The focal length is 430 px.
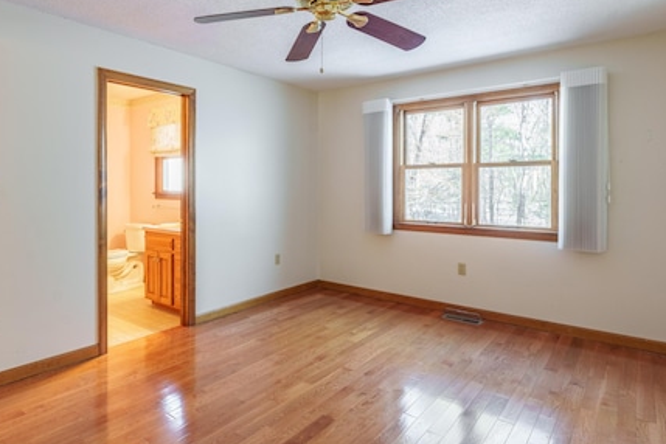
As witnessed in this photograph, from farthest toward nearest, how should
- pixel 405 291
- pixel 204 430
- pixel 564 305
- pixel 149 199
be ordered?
pixel 149 199
pixel 405 291
pixel 564 305
pixel 204 430

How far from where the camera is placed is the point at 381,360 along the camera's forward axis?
3196mm

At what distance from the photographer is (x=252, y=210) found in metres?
4.43

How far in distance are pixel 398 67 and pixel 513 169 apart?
4.73ft

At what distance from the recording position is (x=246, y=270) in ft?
14.4

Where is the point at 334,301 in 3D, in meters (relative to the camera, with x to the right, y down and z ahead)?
(0.00, 0.85, 4.73)

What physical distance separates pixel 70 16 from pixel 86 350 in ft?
7.74

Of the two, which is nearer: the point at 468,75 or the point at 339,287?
the point at 468,75

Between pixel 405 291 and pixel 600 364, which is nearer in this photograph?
pixel 600 364

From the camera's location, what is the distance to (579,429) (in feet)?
7.85

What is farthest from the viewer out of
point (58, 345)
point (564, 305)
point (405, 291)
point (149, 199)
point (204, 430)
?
point (149, 199)

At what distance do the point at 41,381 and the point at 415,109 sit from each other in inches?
158

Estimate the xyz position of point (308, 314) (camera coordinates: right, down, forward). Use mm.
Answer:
(-260, 889, 4263)

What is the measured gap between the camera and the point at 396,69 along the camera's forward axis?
421cm

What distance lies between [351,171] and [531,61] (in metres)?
2.10

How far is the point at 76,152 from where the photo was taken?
9.62 feet

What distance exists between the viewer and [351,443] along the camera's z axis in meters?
2.18

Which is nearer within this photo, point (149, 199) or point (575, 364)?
point (575, 364)

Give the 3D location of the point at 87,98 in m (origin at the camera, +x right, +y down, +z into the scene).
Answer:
(-1.79, -0.90, 2.96)

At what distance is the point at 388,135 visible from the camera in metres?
4.61

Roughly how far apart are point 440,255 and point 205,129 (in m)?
2.61

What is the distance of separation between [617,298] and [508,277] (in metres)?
0.80

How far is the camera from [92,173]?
303 centimetres
